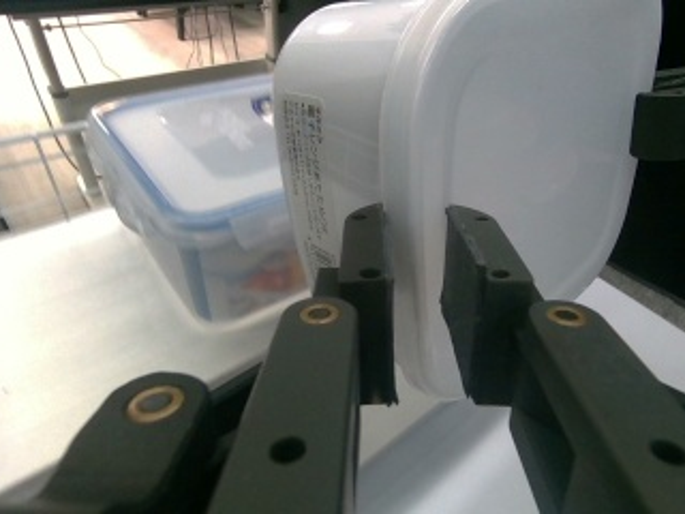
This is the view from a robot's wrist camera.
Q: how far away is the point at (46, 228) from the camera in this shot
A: As far as I can tell, the point at (46, 228) is 275 mm from the camera.
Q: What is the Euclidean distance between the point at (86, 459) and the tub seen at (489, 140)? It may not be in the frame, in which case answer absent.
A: A string stretched from the point at (86, 459) to the tub seen at (489, 140) would measure 131 mm.
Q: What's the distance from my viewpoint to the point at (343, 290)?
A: Along the camera's viewing axis, the point at (343, 290) is 83 mm out.
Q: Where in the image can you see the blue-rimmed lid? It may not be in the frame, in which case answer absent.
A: (189, 180)
